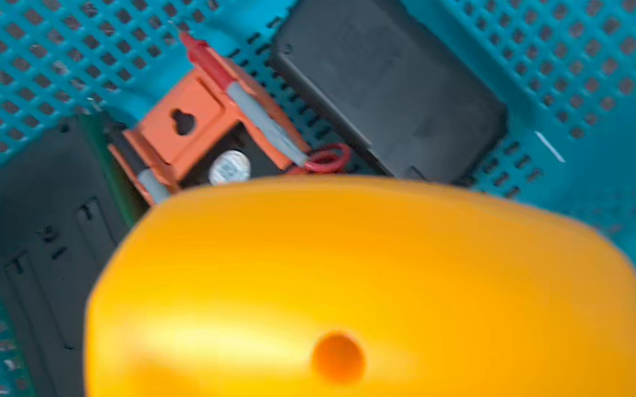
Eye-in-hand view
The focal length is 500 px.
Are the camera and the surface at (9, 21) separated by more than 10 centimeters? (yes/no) yes
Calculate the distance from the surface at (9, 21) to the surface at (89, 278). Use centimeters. About 11.8 centimeters.
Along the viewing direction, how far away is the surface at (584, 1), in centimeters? 20.5 centimeters from the camera.
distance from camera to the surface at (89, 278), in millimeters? Depth: 246 millimeters.
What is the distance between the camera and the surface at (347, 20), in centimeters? Somewhere near 24.4 centimeters.
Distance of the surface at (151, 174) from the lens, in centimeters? It's roughly 25.1 centimeters from the lens.
